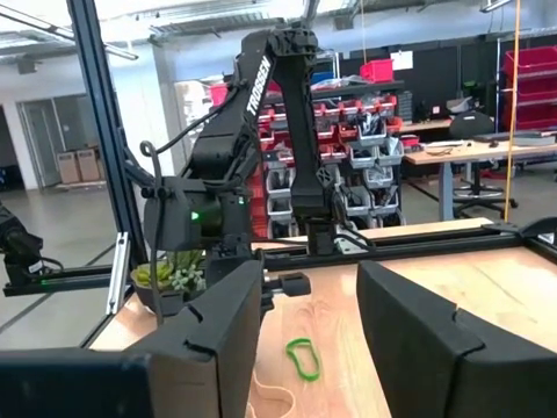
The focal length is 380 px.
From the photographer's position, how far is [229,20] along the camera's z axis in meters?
4.505

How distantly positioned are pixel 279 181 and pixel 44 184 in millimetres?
4287

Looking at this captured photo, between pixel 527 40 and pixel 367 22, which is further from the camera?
pixel 367 22

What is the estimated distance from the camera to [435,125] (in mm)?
3429

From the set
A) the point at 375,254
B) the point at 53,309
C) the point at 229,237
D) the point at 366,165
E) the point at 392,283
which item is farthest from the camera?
the point at 53,309

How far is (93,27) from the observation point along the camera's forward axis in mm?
608

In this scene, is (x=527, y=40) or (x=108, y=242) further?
(x=527, y=40)

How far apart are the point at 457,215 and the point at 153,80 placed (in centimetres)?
391.1

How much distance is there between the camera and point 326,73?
12.201 feet

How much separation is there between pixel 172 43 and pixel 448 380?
5.348m

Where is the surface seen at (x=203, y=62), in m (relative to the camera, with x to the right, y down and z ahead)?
(-0.975, -1.906, 4.863)

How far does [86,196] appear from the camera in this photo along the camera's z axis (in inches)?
197.92

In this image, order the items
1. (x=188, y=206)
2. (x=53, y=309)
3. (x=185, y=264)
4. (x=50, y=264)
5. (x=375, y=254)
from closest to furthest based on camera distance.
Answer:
(x=188, y=206) → (x=185, y=264) → (x=375, y=254) → (x=50, y=264) → (x=53, y=309)

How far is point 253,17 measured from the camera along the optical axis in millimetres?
4526

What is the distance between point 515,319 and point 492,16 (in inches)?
194.12

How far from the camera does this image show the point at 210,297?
0.079 metres

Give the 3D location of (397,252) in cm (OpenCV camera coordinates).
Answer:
(21.6, 8.0, 68.9)

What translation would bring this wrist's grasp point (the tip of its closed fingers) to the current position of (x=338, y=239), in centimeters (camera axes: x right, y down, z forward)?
(10.7, 4.1, 62.3)

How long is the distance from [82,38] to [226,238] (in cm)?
44.7

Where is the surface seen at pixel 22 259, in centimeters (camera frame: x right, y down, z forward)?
(-48.9, 9.7, 70.2)

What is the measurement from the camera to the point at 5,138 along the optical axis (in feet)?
15.891

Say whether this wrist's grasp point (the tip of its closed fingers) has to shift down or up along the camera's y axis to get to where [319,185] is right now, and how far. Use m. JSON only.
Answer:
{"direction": "up", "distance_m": 0.060}

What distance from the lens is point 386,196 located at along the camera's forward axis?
7.290 ft

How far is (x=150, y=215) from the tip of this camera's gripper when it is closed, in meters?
0.303

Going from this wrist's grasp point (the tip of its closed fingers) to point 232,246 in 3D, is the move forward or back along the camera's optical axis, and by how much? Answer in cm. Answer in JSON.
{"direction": "forward", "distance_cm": 30.9}

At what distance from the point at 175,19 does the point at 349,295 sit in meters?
4.583

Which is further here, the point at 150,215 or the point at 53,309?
the point at 53,309
